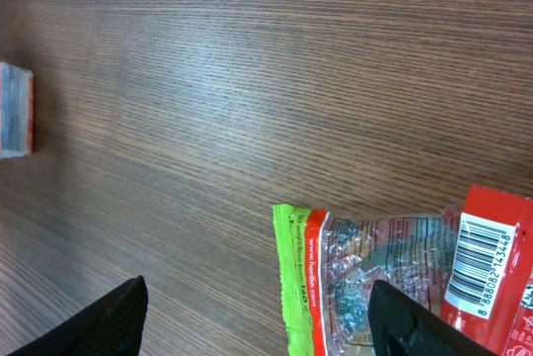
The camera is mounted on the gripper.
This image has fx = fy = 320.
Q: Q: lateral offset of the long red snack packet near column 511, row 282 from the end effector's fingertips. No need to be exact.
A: 8 cm to the right.
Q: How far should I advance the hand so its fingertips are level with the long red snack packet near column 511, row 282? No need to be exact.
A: Approx. 1 cm.
